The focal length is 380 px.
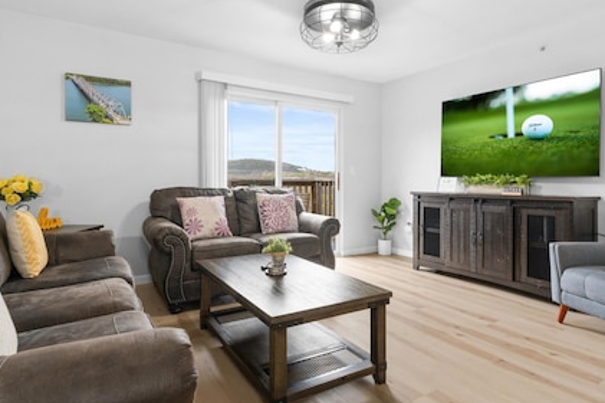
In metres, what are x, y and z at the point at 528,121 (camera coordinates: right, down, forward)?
(2.16, -0.77, 3.54)

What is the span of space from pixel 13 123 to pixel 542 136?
4666mm

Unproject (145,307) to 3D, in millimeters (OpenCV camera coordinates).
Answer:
(-1251, 834, 3163)

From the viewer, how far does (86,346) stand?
0.92m

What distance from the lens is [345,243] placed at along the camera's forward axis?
17.1ft

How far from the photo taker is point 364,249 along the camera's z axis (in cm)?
538

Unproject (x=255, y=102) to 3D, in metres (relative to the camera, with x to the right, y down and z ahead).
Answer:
(-0.55, -1.16, 4.40)

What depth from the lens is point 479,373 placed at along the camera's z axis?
6.80 ft

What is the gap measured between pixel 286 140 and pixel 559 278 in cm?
310

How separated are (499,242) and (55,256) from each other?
355cm

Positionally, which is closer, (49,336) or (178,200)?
(49,336)

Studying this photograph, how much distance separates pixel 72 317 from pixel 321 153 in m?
3.77

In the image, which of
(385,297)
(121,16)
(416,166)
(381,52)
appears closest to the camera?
(385,297)

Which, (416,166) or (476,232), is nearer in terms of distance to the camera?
(476,232)

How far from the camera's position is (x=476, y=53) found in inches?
159

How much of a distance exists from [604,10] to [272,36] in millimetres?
2883

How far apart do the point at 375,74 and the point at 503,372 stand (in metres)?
3.78

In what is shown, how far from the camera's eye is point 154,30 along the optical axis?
3534 millimetres

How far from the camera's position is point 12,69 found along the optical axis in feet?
10.5

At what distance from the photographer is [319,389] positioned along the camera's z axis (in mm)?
1804

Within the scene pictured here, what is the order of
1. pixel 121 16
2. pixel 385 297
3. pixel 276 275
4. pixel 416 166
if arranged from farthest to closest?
pixel 416 166 → pixel 121 16 → pixel 276 275 → pixel 385 297

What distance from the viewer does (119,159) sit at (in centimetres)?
367

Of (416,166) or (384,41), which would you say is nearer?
(384,41)
